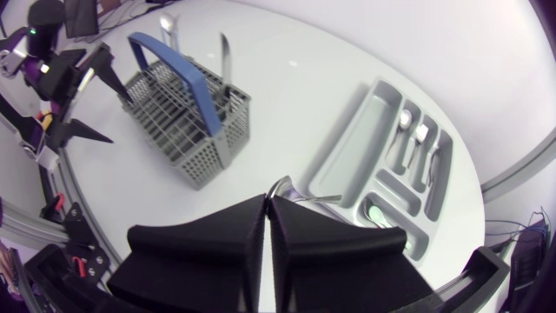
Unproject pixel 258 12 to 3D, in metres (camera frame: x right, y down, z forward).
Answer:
(-0.047, -0.540, 0.663)

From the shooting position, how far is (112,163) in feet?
1.105

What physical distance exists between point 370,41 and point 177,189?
71.9 cm

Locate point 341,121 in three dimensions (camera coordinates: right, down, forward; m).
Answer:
(0.161, -0.057, 0.421)

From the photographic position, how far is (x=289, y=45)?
1.799 ft

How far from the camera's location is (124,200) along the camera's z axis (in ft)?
1.000

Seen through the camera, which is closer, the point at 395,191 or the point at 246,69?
the point at 395,191

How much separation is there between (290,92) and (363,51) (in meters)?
0.367

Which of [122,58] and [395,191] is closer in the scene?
[395,191]

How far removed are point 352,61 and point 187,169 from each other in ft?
1.820

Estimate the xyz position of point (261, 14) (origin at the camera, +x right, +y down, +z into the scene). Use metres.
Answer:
(-0.032, -0.523, 0.655)

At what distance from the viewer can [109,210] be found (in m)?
0.289

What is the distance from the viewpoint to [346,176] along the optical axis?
1.175 feet

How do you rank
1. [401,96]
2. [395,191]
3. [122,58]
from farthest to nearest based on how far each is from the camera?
[122,58] → [401,96] → [395,191]

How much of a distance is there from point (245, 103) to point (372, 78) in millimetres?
432

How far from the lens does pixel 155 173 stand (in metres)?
0.338

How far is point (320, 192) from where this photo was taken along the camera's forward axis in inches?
12.29

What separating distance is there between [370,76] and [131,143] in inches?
26.11

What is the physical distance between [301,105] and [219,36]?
382 millimetres

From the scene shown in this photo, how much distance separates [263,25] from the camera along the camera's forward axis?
0.607 metres

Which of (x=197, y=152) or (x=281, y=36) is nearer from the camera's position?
(x=197, y=152)

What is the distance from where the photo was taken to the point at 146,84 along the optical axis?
0.950 feet

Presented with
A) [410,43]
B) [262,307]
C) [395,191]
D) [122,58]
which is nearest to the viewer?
[262,307]
